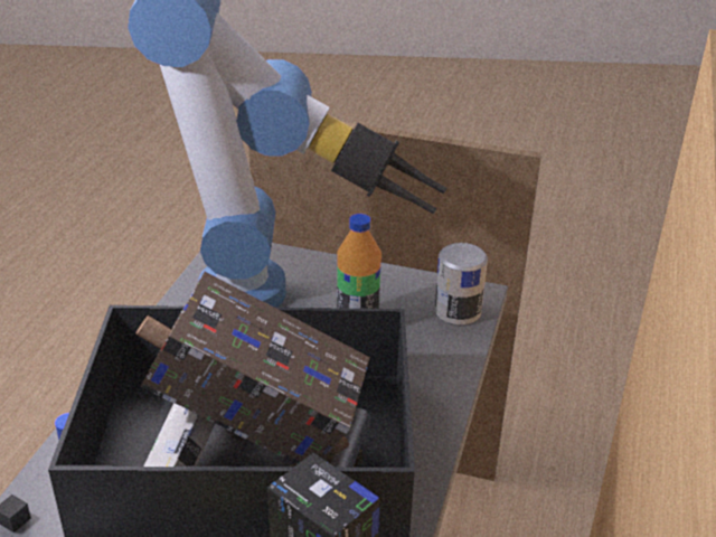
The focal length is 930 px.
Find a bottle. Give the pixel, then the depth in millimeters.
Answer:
(358,266), 1344 millimeters

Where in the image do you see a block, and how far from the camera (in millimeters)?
(12, 514), 1101 millimeters

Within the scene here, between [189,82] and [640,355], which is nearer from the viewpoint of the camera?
[189,82]

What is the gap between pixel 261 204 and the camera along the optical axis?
1429mm

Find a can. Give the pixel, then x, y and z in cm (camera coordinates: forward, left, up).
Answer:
[460,283], at (140.0, -15.4, -2.3)

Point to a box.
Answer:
(258, 373)

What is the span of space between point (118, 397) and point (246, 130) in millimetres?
415

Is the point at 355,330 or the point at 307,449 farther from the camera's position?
the point at 355,330

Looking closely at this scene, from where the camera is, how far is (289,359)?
1.110m

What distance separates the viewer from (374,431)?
1251 millimetres

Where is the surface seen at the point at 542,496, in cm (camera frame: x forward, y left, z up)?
(202.6, -40.2, -49.8)

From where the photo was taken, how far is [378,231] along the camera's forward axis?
1787mm

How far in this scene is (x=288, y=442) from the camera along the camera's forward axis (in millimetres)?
1117

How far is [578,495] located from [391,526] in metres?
1.062

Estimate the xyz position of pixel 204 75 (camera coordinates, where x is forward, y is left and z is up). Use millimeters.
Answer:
(1259, 205, 258)

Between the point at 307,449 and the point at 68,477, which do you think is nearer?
the point at 68,477

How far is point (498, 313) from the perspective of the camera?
1.475 meters

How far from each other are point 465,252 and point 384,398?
27.0cm

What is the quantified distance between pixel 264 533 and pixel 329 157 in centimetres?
55.7

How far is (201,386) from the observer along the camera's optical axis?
3.568 ft

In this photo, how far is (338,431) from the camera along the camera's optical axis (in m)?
1.089
